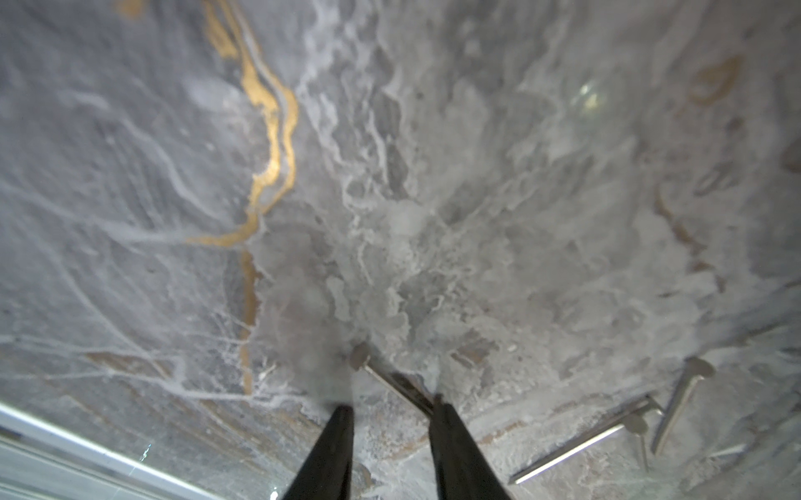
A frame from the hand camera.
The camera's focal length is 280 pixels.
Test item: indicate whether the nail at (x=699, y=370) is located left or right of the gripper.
Hmm, right.

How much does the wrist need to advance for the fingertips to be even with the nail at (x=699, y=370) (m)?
0.010 m.

